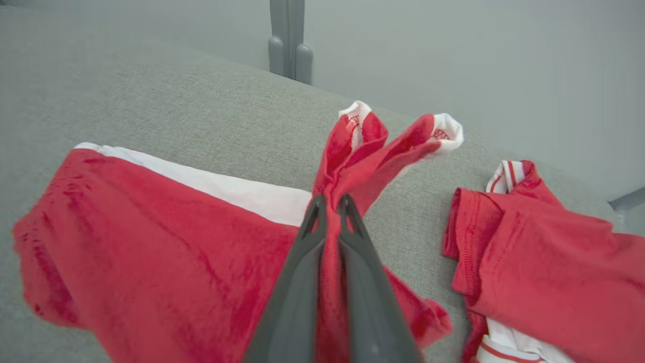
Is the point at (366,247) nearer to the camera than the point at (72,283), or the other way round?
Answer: the point at (366,247)
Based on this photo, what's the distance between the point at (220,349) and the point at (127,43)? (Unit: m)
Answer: about 0.393 m
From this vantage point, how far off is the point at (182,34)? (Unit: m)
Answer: about 0.656 m
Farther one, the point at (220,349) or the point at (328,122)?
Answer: the point at (328,122)
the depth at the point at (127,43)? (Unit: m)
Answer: about 0.323 m
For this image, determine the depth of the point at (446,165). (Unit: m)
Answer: about 0.273 m
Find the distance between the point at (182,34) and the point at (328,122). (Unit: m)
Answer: about 0.625 m
